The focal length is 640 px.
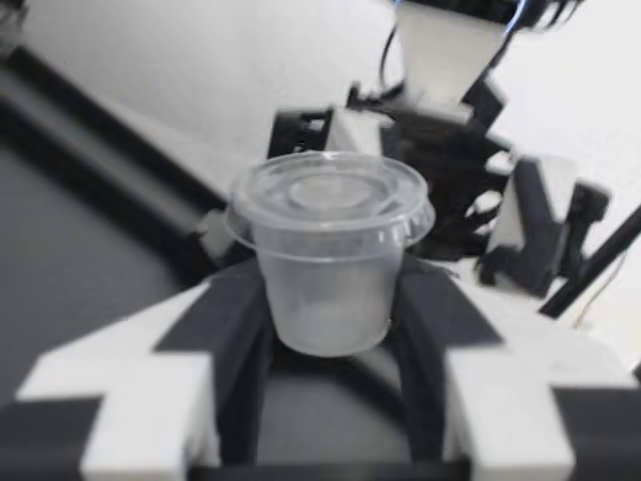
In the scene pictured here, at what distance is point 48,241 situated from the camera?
47.8 cm

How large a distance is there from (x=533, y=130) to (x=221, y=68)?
15.91 inches

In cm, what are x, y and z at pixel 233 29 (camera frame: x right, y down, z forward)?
(-13.4, -26.1, 80.3)

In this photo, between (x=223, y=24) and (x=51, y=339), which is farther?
(x=223, y=24)

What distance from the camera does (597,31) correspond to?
2.529ft

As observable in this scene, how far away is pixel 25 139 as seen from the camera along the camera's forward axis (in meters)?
0.574

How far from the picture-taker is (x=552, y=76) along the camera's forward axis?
0.787m

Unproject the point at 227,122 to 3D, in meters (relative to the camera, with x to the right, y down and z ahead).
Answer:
(-0.148, -0.150, 0.841)

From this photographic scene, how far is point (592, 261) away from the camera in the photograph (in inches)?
30.57

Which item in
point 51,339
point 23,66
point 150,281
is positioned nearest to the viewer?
point 51,339

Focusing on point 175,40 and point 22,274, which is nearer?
point 22,274

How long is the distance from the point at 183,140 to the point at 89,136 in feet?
0.550

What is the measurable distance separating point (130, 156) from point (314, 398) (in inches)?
14.02

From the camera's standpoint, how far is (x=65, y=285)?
449 mm

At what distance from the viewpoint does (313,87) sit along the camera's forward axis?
0.828 metres

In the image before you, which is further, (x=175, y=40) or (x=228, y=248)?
(x=175, y=40)

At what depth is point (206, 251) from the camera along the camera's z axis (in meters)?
0.572

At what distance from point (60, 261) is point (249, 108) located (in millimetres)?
420

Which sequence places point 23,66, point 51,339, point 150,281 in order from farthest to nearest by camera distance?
point 23,66 → point 150,281 → point 51,339

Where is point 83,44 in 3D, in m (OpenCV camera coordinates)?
(-0.324, -0.243, 0.805)

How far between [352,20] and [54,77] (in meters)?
0.359

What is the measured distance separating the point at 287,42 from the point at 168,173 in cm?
23.2

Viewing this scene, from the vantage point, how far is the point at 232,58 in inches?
32.07
